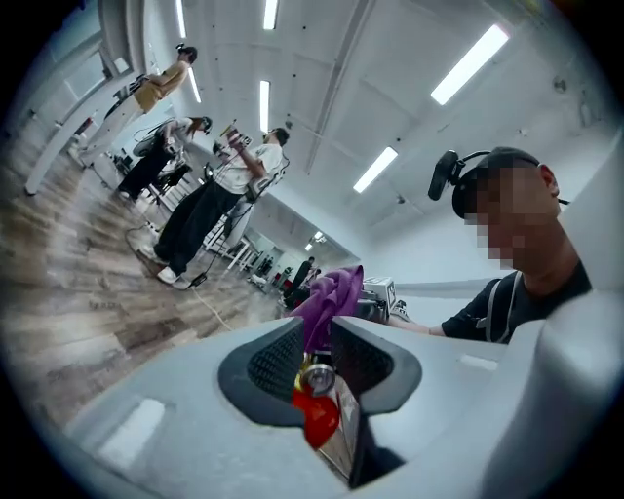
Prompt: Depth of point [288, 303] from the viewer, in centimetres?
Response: 346 cm

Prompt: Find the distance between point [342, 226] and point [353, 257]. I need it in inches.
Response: 37 in

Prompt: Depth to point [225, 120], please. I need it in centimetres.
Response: 330 cm

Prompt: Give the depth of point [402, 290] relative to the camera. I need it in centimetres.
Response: 220 cm

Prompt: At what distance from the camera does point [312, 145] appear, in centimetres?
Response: 313 cm

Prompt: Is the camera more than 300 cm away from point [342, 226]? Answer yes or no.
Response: yes

